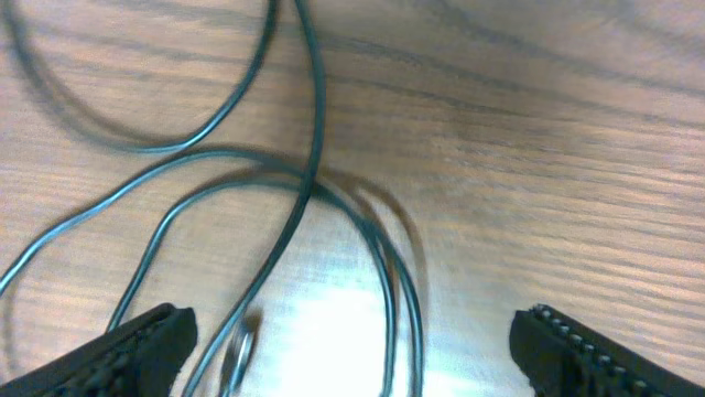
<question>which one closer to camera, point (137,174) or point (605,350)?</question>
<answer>Point (605,350).</answer>
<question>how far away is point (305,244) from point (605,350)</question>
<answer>12.6cm.</answer>
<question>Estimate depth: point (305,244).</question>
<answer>17.2cm.</answer>
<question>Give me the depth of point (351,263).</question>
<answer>17.0cm.</answer>
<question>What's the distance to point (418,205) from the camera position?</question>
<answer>16.4cm.</answer>
